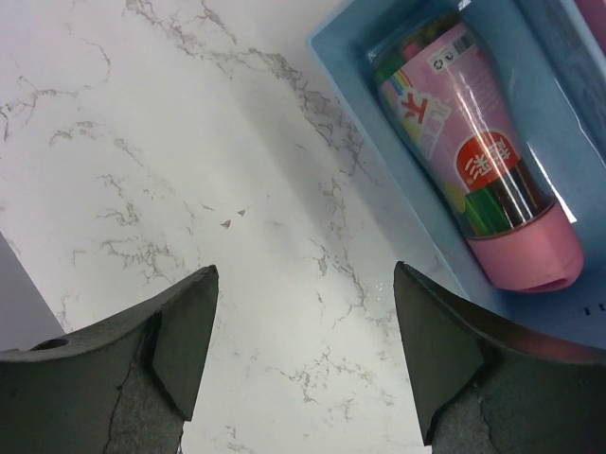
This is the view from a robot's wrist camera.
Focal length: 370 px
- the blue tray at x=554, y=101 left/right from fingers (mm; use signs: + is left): -124
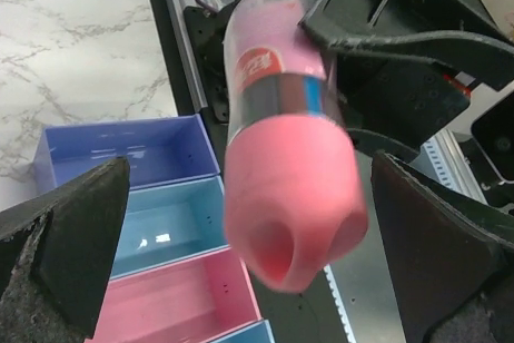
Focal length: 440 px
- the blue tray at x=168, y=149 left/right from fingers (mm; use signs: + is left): +100
